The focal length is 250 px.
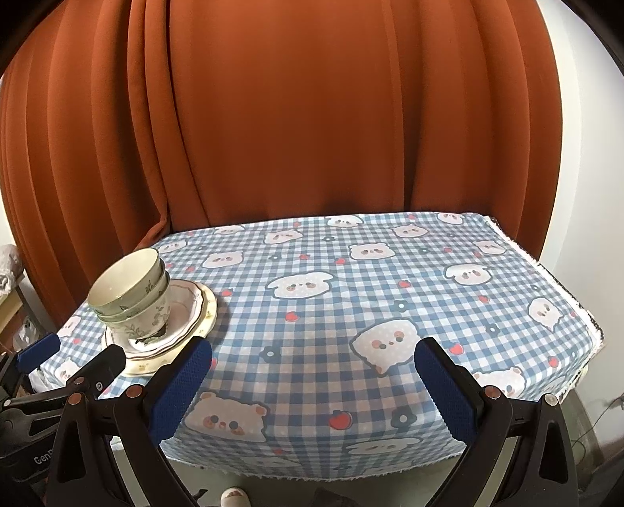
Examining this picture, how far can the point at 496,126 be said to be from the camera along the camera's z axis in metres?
0.541

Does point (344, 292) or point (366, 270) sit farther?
point (366, 270)

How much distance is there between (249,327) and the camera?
1.122 ft

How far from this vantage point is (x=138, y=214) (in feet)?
2.232

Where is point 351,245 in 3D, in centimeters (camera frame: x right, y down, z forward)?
(9.0, -1.8, 56.0)

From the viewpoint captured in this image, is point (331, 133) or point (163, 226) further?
point (163, 226)

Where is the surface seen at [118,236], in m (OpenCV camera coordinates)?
(-0.655, -0.071, 0.639)

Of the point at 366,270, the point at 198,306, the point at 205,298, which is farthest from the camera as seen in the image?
the point at 366,270

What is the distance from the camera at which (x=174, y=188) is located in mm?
630

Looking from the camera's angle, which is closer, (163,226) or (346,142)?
(346,142)

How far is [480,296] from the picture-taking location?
1.186 ft

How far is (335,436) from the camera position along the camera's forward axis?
19.7 centimetres

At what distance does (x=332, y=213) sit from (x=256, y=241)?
246 millimetres

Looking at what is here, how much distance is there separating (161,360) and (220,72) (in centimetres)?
66.1

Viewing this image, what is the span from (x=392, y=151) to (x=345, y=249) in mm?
316

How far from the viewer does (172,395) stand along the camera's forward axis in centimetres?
6.7

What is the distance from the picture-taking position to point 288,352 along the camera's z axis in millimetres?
301

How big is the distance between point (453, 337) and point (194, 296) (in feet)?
1.279

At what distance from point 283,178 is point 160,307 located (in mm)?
496

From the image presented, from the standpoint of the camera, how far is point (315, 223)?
690 millimetres

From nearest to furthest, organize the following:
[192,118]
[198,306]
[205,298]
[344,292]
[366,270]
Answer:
[198,306]
[205,298]
[344,292]
[366,270]
[192,118]

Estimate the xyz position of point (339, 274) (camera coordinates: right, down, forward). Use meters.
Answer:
(0.052, 0.039, 0.453)

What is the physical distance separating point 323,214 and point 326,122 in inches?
10.67
